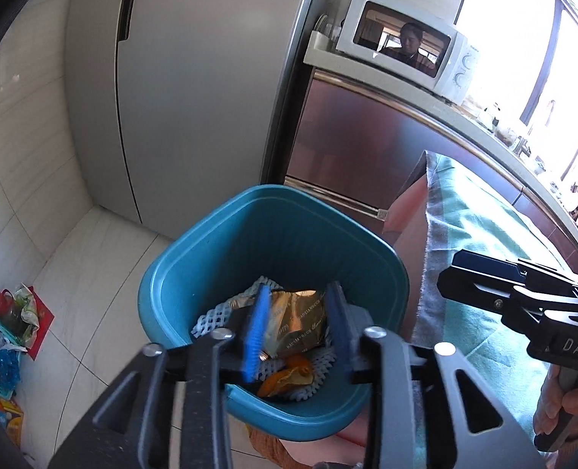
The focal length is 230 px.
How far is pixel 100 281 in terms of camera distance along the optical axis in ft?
2.389

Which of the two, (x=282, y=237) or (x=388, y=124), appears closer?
(x=282, y=237)

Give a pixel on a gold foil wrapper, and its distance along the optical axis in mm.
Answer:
(300, 318), 237 mm

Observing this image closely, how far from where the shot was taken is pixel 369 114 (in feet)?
1.594

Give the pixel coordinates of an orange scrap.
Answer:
(299, 362)

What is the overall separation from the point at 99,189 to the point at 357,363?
121.5 centimetres

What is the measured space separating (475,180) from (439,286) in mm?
333

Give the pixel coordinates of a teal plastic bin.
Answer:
(204, 258)

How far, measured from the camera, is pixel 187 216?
775 millimetres

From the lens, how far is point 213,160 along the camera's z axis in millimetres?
583

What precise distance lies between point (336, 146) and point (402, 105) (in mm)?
206

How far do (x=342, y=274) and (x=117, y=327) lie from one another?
855 mm

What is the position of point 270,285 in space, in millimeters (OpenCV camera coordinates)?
(-23, 63, 289)

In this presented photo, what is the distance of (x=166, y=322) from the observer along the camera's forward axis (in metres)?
0.138

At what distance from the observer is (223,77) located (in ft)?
1.367

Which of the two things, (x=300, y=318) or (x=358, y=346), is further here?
(x=300, y=318)

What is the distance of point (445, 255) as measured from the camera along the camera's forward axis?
6.65 inches

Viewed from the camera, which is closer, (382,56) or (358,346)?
(358,346)

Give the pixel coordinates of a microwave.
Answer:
(405,56)

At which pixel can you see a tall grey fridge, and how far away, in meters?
(188, 98), 0.465 meters

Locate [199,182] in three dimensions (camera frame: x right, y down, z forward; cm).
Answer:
(-26.5, -15.3, 64.9)

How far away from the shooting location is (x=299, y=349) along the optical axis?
0.233 metres
